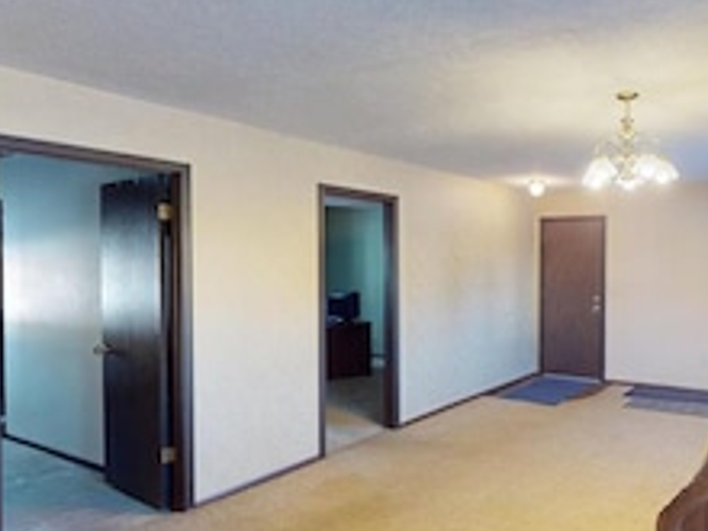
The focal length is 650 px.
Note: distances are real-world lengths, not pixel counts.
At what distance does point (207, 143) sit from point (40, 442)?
281 centimetres

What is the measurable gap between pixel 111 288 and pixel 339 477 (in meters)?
1.82

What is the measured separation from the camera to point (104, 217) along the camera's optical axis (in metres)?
4.52

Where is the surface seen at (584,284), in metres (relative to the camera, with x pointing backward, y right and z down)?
(-6.83, 2.66, 0.22)

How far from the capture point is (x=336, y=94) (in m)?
3.39

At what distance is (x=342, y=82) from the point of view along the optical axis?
3.14 metres

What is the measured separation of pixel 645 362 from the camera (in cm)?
633

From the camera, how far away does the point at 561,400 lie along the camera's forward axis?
5944mm

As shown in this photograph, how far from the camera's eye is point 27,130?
3.41 meters

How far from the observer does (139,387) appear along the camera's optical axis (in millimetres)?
4256

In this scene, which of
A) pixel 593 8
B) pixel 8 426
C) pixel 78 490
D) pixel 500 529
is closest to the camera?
pixel 593 8

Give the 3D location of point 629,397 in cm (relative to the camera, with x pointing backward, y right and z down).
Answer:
(-591, 278, 131)

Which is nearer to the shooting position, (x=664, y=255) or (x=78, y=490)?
(x=78, y=490)

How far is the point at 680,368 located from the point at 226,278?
4589 millimetres

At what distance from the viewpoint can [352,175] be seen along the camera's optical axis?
504 centimetres

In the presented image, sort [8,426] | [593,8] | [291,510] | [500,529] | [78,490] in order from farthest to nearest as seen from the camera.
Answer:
[8,426] → [78,490] → [291,510] → [500,529] → [593,8]

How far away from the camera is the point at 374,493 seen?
4.03m

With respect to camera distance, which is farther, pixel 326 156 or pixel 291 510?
pixel 326 156

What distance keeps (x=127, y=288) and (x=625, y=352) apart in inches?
187

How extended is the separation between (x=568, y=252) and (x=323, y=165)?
11.2 ft

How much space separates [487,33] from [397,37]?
340 millimetres

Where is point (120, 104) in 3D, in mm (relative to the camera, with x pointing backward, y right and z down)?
(-3717, -1042, -805)

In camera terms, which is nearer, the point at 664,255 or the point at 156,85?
the point at 156,85
